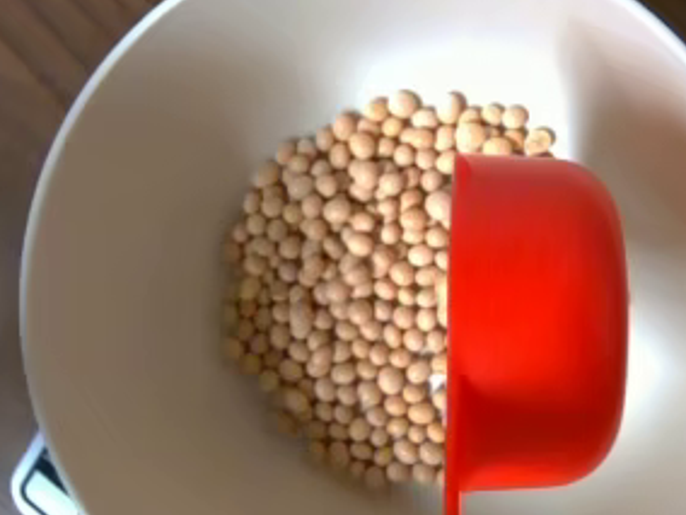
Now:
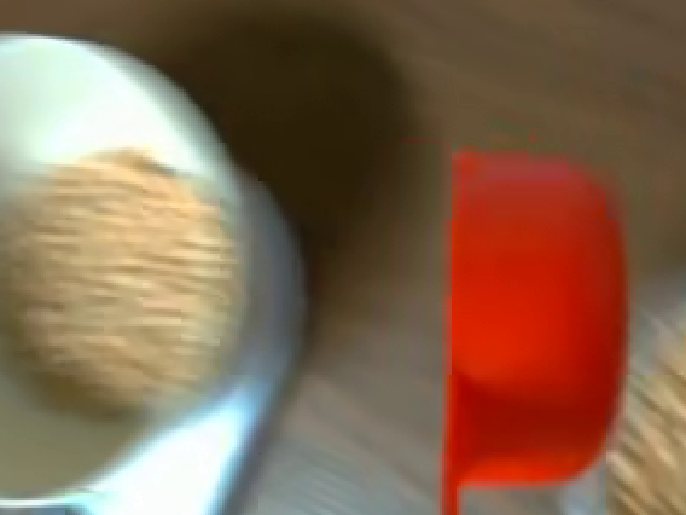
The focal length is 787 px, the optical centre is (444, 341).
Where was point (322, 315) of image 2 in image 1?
hidden
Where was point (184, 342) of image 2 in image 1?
hidden
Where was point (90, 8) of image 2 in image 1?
out of view
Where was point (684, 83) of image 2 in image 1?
out of view
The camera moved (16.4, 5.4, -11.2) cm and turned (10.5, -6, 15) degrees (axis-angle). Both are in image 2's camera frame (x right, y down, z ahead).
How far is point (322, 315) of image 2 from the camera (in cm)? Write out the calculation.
Match in image 1: hidden, so can't triangulate
Estimated depth ~ 36.0 cm
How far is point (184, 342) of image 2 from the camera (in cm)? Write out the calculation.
Match in image 1: hidden, so can't triangulate
Estimated depth ~ 32.8 cm
